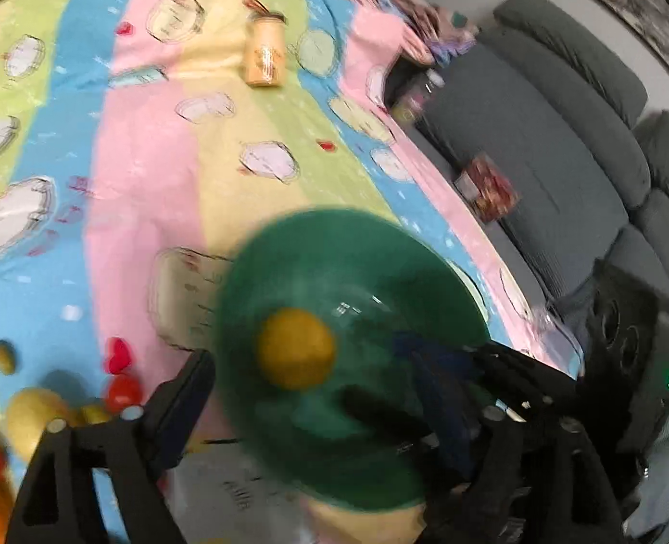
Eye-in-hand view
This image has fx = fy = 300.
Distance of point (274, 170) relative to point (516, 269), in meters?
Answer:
0.513 meters
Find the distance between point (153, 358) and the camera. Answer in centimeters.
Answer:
16.1 centimeters
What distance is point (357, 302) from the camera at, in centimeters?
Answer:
26.4 centimeters
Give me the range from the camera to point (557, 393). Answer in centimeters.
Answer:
12.6 centimeters
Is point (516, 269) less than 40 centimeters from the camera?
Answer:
Nope
